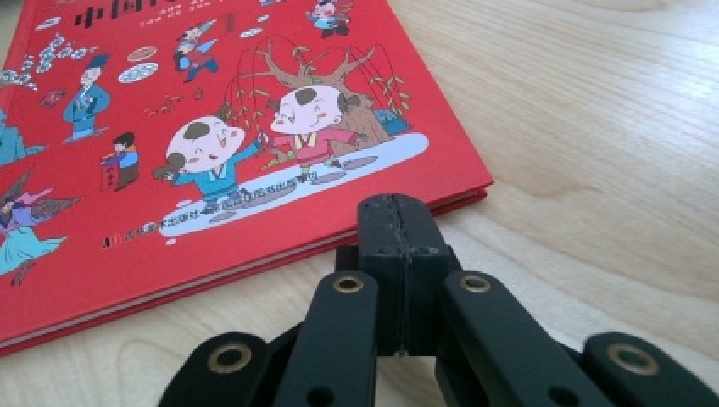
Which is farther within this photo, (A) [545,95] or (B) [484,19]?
(B) [484,19]

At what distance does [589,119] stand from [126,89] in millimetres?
172

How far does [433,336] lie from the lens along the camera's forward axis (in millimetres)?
74

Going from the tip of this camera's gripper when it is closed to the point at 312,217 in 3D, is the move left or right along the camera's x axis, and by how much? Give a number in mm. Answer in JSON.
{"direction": "left", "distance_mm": 21}

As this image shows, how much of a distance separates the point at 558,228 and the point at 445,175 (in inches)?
1.65

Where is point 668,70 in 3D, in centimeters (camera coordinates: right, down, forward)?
(11.2, -4.8, 13.3)

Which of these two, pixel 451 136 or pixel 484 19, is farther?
pixel 484 19

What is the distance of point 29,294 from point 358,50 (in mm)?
123

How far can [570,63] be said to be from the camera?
14.0 cm

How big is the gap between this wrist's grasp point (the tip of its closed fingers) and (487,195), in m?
0.034

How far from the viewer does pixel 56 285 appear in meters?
0.095

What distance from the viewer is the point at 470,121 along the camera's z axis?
0.133 metres

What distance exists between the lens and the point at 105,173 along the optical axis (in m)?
0.113

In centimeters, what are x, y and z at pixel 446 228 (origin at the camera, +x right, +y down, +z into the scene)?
(2.7, 0.8, 11.2)

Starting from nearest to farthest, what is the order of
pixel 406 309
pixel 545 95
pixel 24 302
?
pixel 406 309 → pixel 24 302 → pixel 545 95

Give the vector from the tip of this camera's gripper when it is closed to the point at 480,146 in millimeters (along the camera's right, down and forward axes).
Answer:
(33, -26, 15)

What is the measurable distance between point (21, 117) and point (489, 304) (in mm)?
181

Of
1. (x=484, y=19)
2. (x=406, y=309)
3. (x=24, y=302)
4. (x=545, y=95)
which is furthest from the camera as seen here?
(x=484, y=19)

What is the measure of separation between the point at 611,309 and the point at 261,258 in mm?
92

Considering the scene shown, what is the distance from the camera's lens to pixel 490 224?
11.3 cm

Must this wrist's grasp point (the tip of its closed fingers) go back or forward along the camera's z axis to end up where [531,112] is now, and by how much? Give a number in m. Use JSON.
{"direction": "forward", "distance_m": 0.019}

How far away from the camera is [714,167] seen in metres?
0.113

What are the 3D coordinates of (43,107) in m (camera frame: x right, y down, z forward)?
(-0.125, -0.038, 0.144)

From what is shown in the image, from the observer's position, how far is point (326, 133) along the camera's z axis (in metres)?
0.109

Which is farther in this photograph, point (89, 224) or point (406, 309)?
point (89, 224)

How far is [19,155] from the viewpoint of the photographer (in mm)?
128

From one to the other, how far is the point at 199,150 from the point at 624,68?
0.503 feet
